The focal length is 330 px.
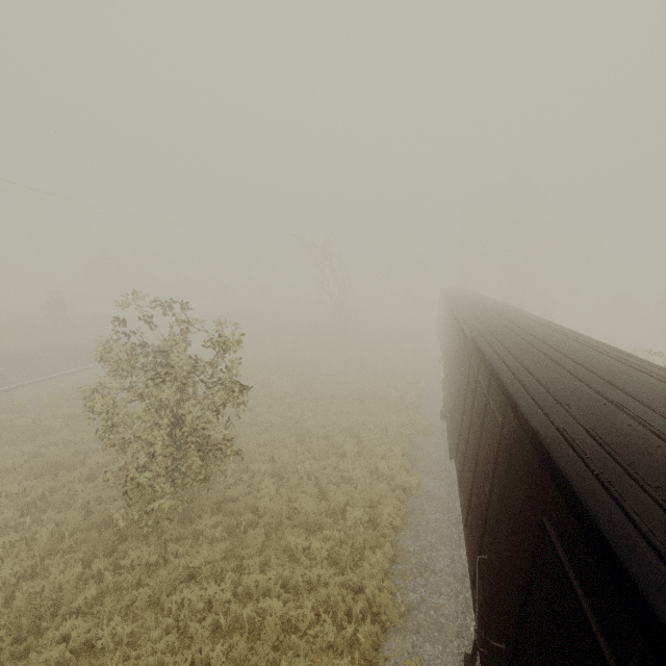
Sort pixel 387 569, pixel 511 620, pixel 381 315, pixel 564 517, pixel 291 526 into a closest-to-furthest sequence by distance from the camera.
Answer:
pixel 564 517 → pixel 511 620 → pixel 387 569 → pixel 291 526 → pixel 381 315

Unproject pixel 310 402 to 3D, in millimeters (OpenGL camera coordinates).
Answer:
(-1097, -3393, -16328)

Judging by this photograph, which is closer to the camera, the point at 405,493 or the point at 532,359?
the point at 532,359

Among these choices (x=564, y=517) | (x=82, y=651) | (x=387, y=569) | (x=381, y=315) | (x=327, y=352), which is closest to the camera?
(x=564, y=517)

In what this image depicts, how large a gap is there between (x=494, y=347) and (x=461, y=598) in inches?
205

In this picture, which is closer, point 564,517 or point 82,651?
point 564,517

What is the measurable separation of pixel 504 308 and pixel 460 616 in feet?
37.9

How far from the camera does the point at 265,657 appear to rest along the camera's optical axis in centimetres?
561

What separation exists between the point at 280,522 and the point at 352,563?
2.53m

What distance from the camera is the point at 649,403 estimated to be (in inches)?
150

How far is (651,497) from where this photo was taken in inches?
92.4

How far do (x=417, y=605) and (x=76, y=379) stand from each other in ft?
63.2

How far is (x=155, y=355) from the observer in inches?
349

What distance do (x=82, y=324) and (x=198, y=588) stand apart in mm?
31640

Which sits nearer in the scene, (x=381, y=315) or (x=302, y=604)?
(x=302, y=604)

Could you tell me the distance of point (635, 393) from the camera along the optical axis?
4172 millimetres

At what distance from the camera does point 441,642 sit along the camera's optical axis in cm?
599

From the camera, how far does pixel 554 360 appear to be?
5758 millimetres

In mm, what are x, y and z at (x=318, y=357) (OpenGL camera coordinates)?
(-1050, -1828, -24891)

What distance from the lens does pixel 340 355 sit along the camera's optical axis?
26.1m

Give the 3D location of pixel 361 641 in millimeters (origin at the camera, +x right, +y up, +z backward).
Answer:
(531, -5729, -6184)

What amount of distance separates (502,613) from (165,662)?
5721 mm

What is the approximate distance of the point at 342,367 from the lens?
22.4 meters
